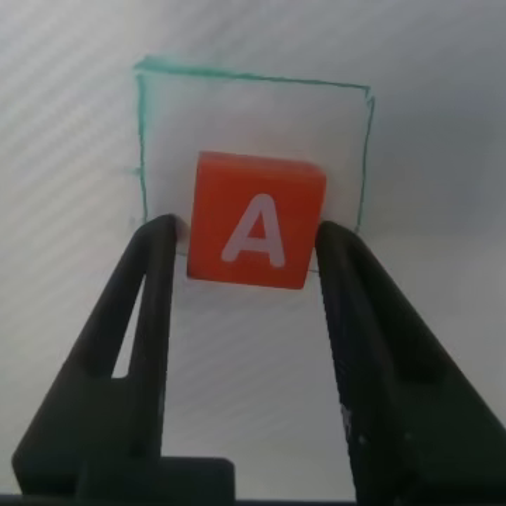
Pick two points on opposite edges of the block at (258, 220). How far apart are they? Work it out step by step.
True size ~ 2.9 cm
Edges: (193, 214), (316, 227)
Size in pixels = sqrt((316 - 193)**2 + (227 - 214)**2) = 124 px
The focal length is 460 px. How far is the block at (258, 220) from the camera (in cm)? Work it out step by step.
Depth = focal length * true size / size in pixels = 460 * 2.9 / 124 = 10.8 cm
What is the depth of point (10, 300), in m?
0.13
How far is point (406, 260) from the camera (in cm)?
12.7
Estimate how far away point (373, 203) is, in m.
0.12
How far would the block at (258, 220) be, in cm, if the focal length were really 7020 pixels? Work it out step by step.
Depth = focal length * true size / size in pixels = 7020 * 2.9 / 124 = 164.2 cm
